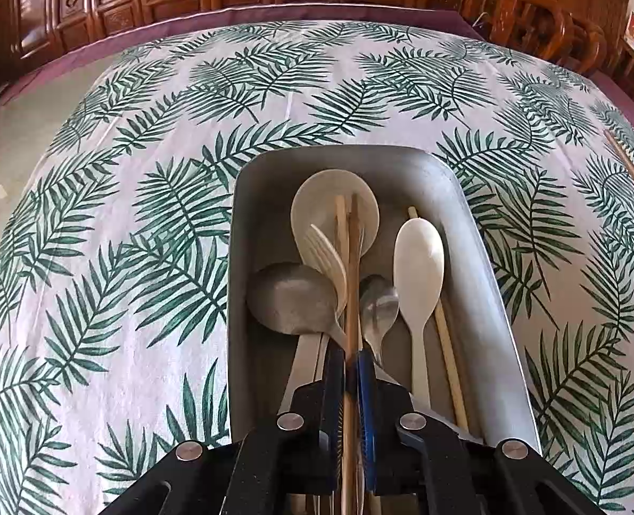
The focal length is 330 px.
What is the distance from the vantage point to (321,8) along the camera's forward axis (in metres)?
0.790

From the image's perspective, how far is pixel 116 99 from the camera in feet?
1.076

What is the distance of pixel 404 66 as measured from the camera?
14.06 inches

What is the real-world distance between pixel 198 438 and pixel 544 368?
21.3 centimetres

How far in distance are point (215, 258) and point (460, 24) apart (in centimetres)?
109.1

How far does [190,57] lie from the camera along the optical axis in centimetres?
37.4

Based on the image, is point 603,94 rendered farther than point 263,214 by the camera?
Yes

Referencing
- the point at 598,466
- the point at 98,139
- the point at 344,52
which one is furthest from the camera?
the point at 344,52

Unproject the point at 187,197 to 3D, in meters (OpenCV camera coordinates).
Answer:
(-0.099, -0.046, 0.232)

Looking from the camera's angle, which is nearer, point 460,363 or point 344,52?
point 460,363

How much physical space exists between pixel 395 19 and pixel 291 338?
3.201ft

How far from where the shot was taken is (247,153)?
25.8 centimetres

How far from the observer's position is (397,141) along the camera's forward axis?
0.269 meters

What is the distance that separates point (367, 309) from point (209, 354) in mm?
92

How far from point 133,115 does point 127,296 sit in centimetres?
23.1

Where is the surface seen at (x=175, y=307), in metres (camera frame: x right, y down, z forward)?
(-0.087, 0.030, 0.187)

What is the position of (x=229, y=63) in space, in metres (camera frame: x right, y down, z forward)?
(-0.117, -0.247, 0.355)

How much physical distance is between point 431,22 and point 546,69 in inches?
19.69

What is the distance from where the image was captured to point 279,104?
0.297 meters

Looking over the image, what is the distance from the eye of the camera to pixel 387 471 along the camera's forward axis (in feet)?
0.207

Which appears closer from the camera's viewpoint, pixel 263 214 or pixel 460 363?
pixel 460 363

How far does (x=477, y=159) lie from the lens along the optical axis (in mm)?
262

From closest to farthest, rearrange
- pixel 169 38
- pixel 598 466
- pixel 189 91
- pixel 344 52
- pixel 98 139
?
pixel 598 466
pixel 98 139
pixel 189 91
pixel 344 52
pixel 169 38
